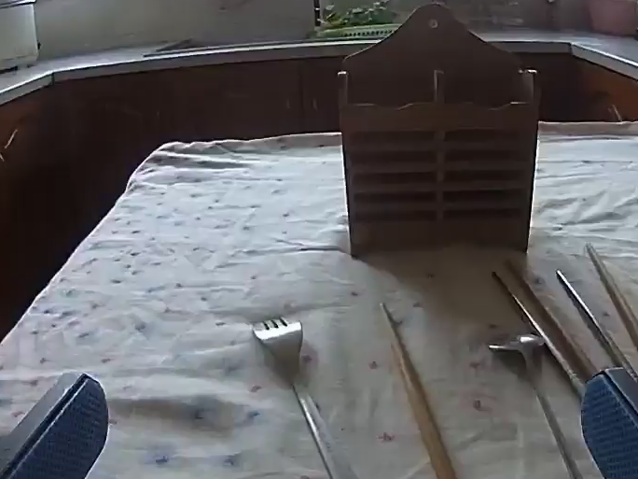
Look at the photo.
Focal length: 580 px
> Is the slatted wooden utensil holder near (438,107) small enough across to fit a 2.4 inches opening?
No
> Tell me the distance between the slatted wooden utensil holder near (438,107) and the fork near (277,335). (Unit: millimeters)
That's roughly 194 millimeters.
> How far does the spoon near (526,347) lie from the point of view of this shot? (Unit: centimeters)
It's about 31.9 centimeters away.
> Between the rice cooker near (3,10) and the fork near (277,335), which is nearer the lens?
The fork is nearer.
